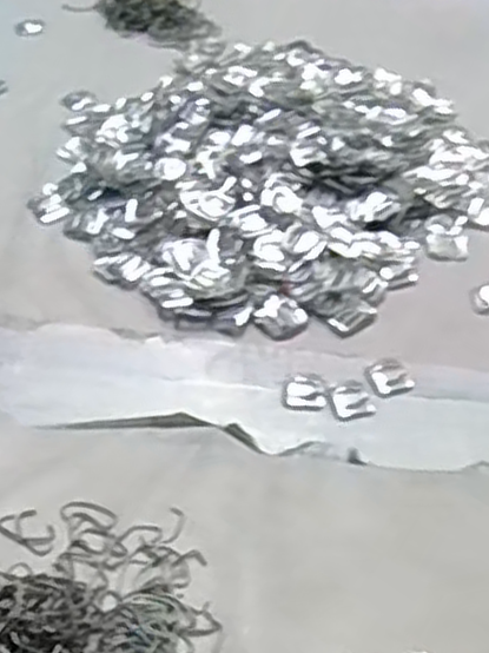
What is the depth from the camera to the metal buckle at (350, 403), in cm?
68.6
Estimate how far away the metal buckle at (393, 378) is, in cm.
70.0
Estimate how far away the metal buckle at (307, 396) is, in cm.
68.8
